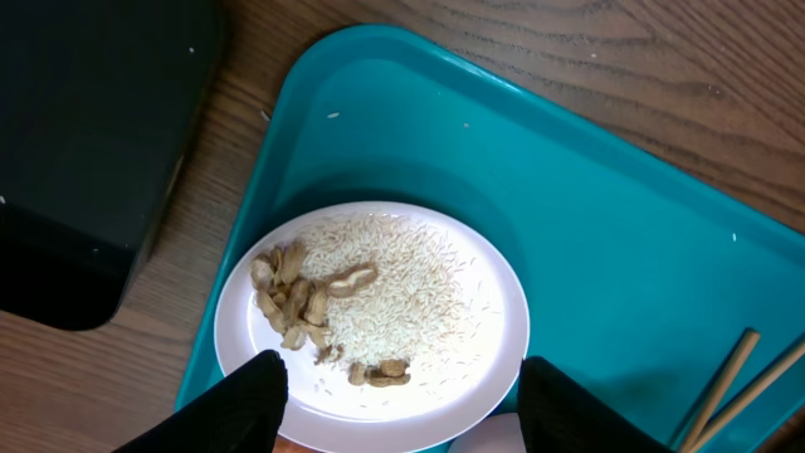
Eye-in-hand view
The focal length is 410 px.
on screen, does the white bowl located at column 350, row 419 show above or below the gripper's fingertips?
below
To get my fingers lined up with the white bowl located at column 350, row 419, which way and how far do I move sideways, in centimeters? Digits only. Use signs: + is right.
-3.7
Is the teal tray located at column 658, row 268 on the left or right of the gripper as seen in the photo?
right
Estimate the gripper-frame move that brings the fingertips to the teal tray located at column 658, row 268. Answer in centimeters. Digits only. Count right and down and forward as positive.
16.2, 6.4, 14.9
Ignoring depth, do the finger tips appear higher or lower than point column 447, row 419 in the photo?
higher
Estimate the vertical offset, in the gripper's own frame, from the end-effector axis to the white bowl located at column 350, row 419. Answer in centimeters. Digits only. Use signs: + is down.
17.3
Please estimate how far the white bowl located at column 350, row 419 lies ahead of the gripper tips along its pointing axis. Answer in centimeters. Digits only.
12.5
